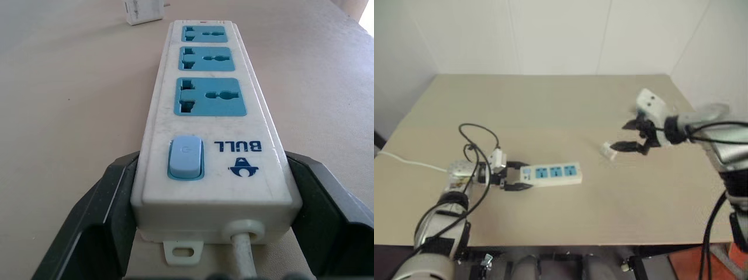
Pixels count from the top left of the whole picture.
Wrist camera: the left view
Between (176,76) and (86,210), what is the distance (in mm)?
88

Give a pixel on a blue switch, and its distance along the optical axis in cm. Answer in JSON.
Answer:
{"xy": [185, 157], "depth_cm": 7.9}

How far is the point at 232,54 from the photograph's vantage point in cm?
14.6

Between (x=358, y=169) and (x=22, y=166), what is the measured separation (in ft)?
0.577

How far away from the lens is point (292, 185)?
7.6cm

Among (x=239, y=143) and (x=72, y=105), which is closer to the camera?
(x=239, y=143)

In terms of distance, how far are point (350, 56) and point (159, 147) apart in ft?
0.695

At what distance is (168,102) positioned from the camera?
110mm

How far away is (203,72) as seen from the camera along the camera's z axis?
0.130 metres

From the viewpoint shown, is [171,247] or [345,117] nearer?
[171,247]

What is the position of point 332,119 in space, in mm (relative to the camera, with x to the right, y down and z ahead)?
(93, -14, 145)

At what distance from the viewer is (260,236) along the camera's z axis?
8.1 cm

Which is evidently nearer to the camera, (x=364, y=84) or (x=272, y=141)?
(x=272, y=141)

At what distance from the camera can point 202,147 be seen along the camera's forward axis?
8.7 centimetres

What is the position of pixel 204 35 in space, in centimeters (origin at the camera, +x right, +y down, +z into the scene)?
(1.3, -7.8, 16.9)

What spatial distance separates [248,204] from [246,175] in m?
0.011

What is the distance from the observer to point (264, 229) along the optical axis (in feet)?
0.266

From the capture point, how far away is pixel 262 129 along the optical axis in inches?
3.76
